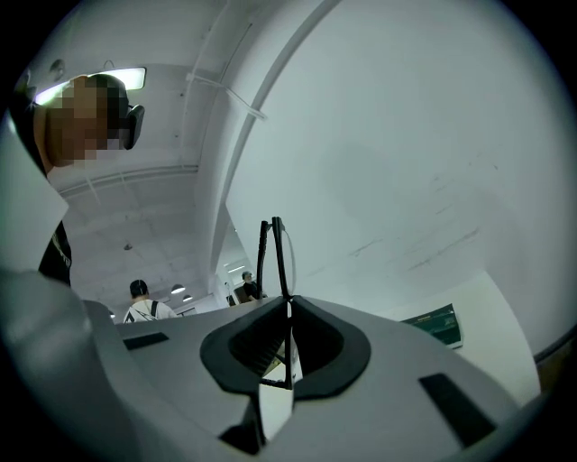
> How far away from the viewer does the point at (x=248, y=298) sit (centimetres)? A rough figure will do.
Roughly 221 cm
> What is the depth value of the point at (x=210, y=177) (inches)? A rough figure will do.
Roughly 68 in
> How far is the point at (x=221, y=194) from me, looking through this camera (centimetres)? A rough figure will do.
Roughly 138 cm
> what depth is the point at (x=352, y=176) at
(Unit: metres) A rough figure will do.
Roughly 0.48 m
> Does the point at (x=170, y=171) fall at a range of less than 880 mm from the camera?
No
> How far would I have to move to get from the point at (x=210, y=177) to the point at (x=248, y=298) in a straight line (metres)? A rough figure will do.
Roughly 2.07 m
